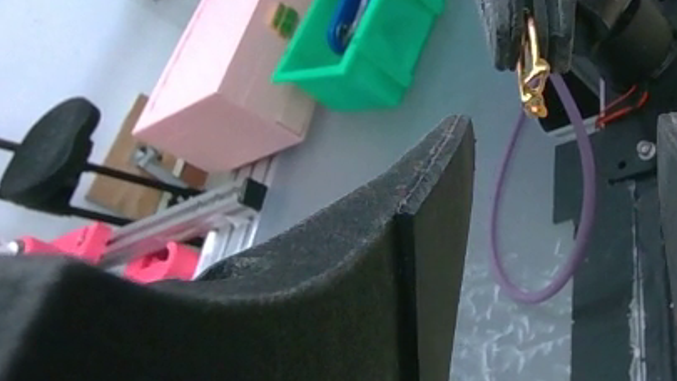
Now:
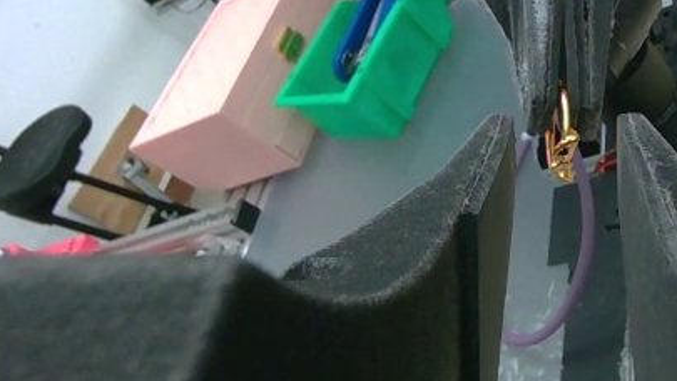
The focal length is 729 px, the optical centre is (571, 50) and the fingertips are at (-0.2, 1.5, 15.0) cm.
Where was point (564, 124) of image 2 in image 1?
[533, 53]
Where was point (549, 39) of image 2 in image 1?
out of view
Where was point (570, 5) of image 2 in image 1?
out of view
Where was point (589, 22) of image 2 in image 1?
out of view
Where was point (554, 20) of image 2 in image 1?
out of view
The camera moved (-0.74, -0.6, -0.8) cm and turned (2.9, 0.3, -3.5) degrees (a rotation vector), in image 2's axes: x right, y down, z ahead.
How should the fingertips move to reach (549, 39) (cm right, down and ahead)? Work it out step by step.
In image 1: out of view, so can't triangulate
Depth by eye ≈ 15.3 cm
Right of the camera = (x - centre x) · depth / focal length = (549 - 571) · 15.3 / 729 = -0.5 cm
Down from the camera = (y - centre y) · depth / focal length = (39 - 50) · 15.3 / 729 = -0.2 cm
From the fingertips = (right, down, depth) - fingertips = (-0.5, -0.2, 15.3) - (-0.2, 1.5, 15.0) = (-0.3, -1.7, 0.3) cm
Would closing now pinch that exact spot? no
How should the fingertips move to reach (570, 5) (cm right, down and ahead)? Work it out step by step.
In image 1: out of view, so can't triangulate
Depth by eye ≈ 15.5 cm
Right of the camera = (x - centre x) · depth / focal length = (570 - 571) · 15.5 / 729 = 0.0 cm
Down from the camera = (y - centre y) · depth / focal length = (5 - 50) · 15.5 / 729 = -1.0 cm
From the fingertips = (right, down, depth) - fingertips = (0.0, -1.0, 15.5) - (-0.2, 1.5, 15.0) = (0.2, -2.5, 0.5) cm
Would closing now pinch that exact spot? no
